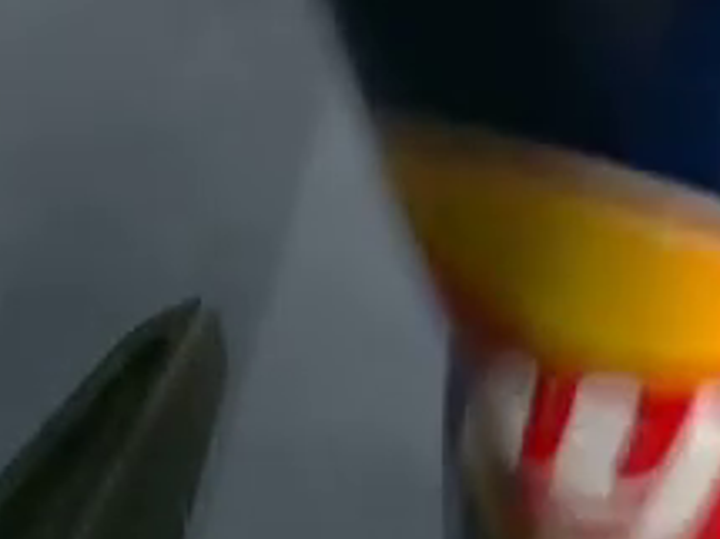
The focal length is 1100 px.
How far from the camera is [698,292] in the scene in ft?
0.283

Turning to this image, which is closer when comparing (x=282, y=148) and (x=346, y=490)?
(x=346, y=490)

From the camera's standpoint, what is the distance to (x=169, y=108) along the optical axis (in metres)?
0.377

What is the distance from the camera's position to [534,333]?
0.096 meters

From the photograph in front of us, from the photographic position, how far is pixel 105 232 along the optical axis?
0.339 metres

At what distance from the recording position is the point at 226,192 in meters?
0.342

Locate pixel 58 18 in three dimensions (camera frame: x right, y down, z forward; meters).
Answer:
(-0.103, -0.087, 0.428)

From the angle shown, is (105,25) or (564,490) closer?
(564,490)

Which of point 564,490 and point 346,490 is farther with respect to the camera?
point 346,490

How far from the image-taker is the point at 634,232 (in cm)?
8.5

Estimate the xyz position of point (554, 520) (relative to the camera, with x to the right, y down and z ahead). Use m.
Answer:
(0.019, 0.025, 0.108)

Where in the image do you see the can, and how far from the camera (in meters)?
[674,507], 0.101 meters

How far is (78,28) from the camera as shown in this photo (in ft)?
1.380

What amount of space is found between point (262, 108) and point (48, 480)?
0.281 meters

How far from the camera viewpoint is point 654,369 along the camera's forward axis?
9.2 cm

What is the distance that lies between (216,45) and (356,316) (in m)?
0.143

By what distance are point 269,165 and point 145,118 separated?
0.170ft

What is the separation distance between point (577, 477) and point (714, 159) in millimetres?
37
